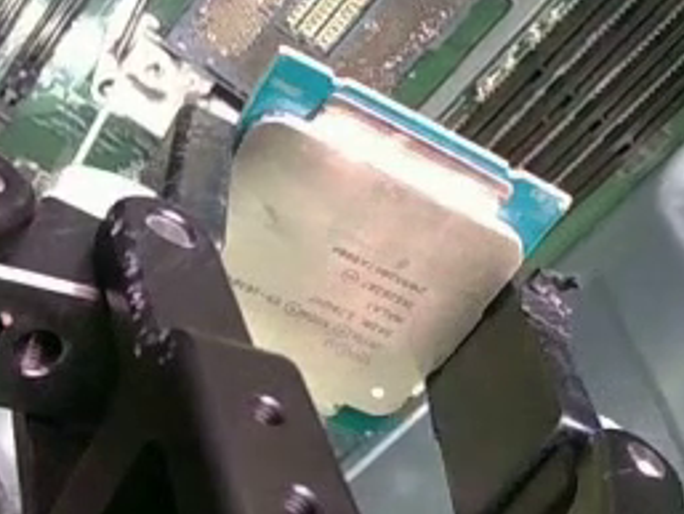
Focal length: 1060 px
Estimate how far the spot at <200, 334> lies from the spot at <379, 262> in the physical scene. Answer in centimetres.
Answer:
5.7 cm
Would you say the spot at <86, 123> or the spot at <483, 403> is farther from the camera?
Answer:
the spot at <86, 123>
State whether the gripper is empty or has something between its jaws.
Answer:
It has a processor with a metal top between its jaws.
Need to know the nearer one: the spot at <182, 379> or the spot at <499, 352>.
Answer:
the spot at <182, 379>
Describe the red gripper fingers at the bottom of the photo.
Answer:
The gripper fingers aren't red; they're black, with screws or holes in them.
Compare the spot at <131, 51> with the spot at <379, 262>: which one is closer to the camera?
Answer:
the spot at <379, 262>
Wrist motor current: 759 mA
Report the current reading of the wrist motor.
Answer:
759 mA
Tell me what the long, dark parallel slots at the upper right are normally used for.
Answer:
They look like memory slots, which normally hold a computer's RAM modules.
